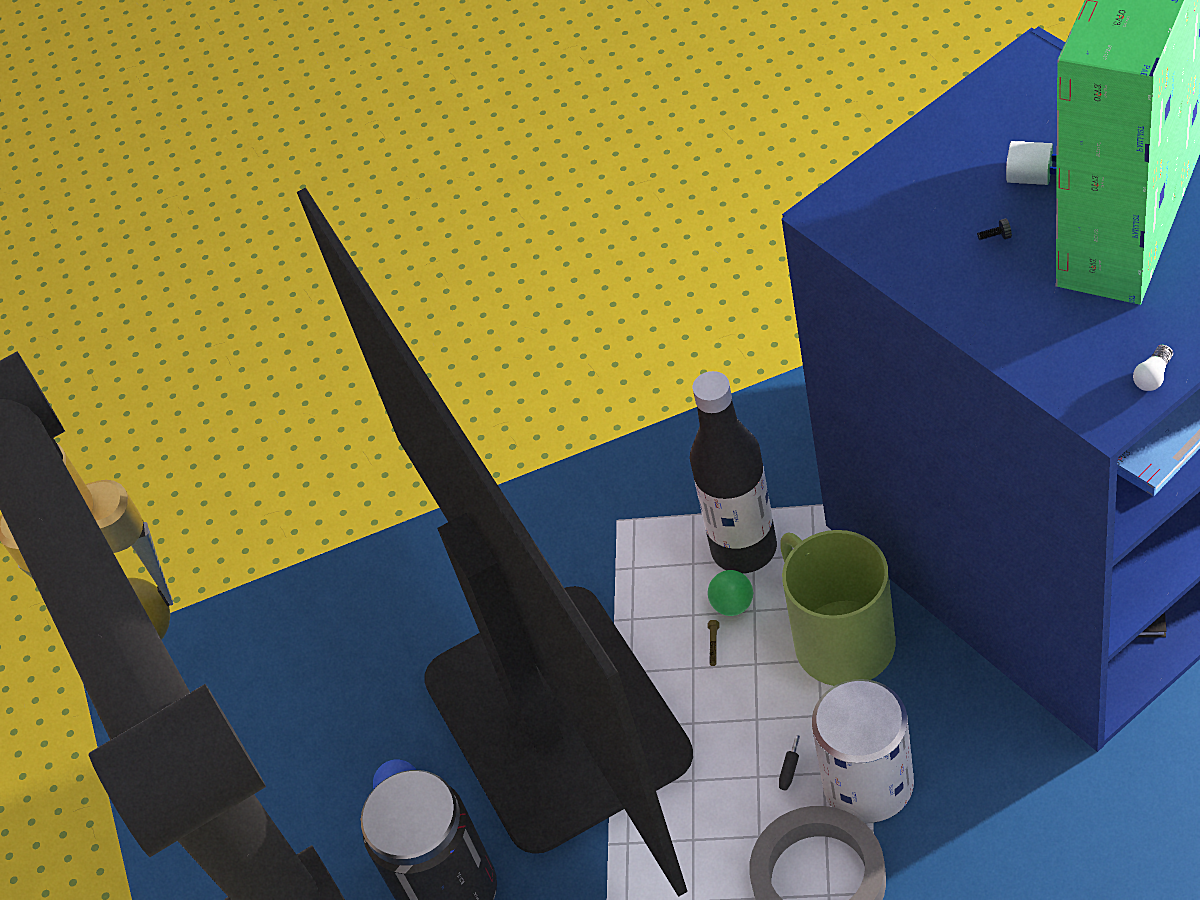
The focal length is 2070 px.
Does the surface at <1135, 751> lie beyond 100 cm of the camera? (yes/no)

yes

Depth of the surface at <1069, 646> from the viewer? [cm] Roughly is fine. Use a full sentence.

From where the picture was taken, the surface at <1069, 646> is about 159 cm away.

what is distance of the plug at <1030, 163> to the camera
[cm] Roughly is fine. Use a full sentence.

The camera sees the plug at <1030, 163> at a depth of 150 cm.

Is the monitor at <520, 631> at less than 90 cm from the camera? (yes/no)

no

Which is further off, the surface at <193, 523> or the jar at <425, 840>? Use a full sentence.

Of the pair the surface at <193, 523> and the jar at <425, 840>, the one farther out is the surface at <193, 523>.

At what distance from the camera does the mug at <838, 588> appear? [cm] Roughly is fine. Use a full sentence.

From the lens, the mug at <838, 588> is about 178 cm away.

how far behind the surface at <662, 744>, depth-wise, is the surface at <51, 64>? [cm] Roughly is fine. Use a full sentence.

Along the optical axis, the surface at <51, 64> is offset behind the surface at <662, 744> by 212 cm.

